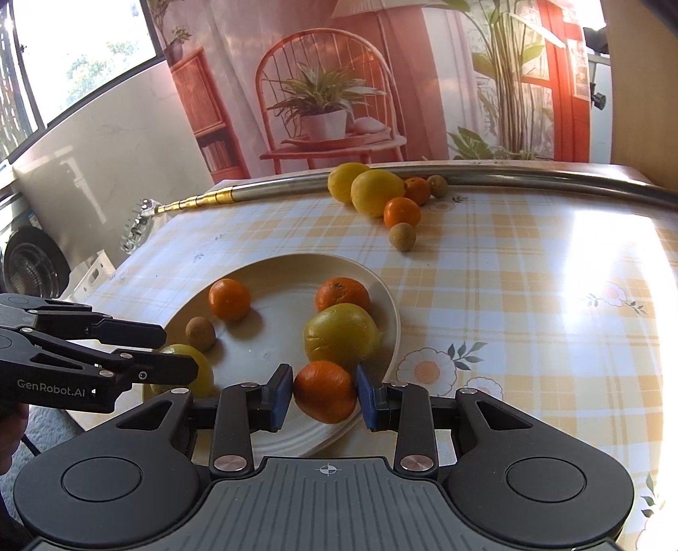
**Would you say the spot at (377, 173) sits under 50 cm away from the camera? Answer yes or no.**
Yes.

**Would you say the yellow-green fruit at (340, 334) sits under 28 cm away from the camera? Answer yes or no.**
Yes.

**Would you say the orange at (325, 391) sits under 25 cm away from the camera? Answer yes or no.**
Yes.

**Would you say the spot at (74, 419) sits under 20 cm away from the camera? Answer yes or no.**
No.

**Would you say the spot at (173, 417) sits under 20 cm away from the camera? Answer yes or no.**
Yes.

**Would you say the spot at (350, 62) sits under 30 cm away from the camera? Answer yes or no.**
No.

